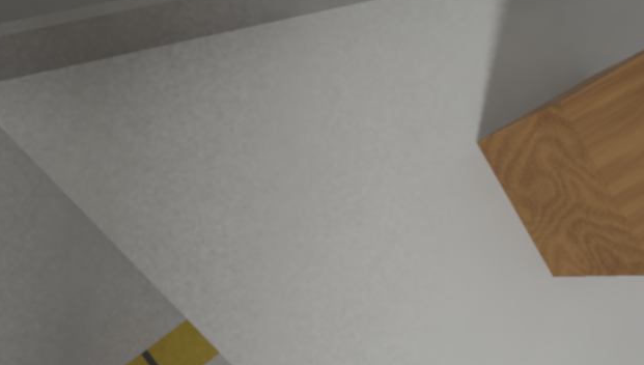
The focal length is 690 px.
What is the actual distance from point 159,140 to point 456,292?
108 millimetres

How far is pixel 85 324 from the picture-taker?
20.2 cm

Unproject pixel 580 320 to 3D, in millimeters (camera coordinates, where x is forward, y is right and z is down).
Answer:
(233, 87, 47)

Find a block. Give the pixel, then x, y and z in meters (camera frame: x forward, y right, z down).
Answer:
(626, 161), at (0.186, 0.081, -0.006)

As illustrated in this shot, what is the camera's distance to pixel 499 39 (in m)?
0.242

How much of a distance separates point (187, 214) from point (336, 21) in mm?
81

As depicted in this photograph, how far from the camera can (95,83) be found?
21.2 cm

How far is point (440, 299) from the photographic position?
0.736 feet

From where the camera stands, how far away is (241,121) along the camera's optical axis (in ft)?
0.720

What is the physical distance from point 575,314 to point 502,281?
1.10 inches

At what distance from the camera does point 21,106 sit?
0.677 ft

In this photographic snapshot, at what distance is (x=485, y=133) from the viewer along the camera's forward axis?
236 mm

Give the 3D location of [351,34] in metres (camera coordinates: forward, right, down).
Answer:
(0.231, 0.010, -0.049)

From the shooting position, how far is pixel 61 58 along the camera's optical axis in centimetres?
20.3
